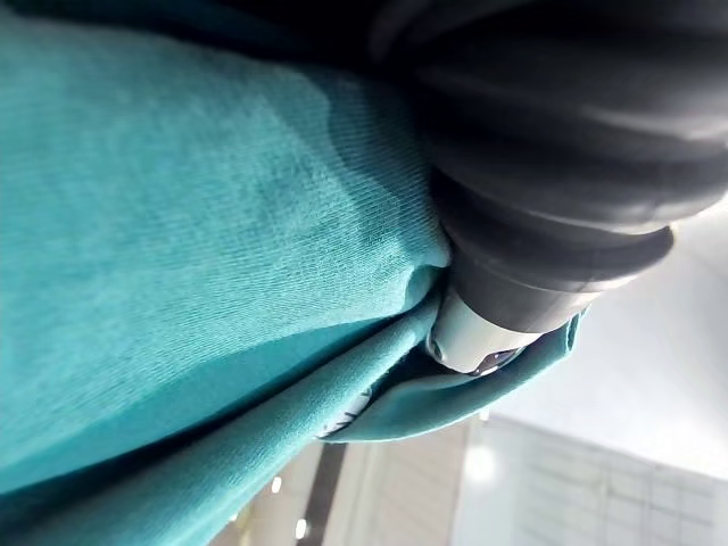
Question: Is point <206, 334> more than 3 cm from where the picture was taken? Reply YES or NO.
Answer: YES.

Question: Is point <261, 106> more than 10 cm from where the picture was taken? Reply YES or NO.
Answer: NO.

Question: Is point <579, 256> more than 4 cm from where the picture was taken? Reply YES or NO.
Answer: YES.

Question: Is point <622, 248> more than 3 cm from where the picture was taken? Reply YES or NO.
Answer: YES.

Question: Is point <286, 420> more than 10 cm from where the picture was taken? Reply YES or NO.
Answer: NO.

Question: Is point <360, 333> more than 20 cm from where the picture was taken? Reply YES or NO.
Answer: NO.

